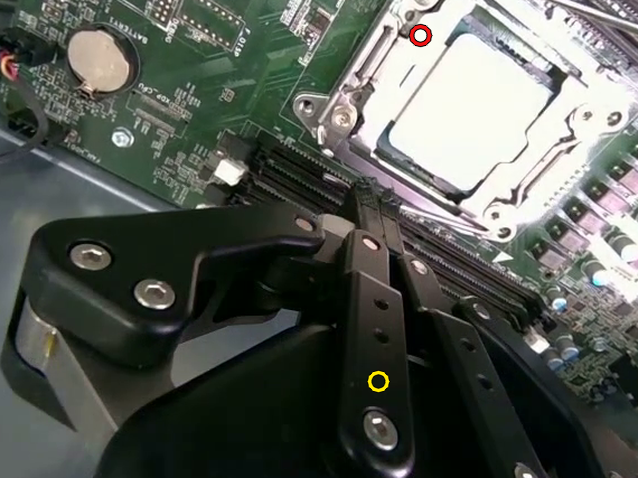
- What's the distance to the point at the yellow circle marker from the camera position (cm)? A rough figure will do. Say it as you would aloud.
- Seven centimetres.
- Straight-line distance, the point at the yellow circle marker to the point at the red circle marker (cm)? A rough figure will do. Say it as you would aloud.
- Eleven centimetres.
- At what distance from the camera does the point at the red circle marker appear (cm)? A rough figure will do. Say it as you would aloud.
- Fourteen centimetres.
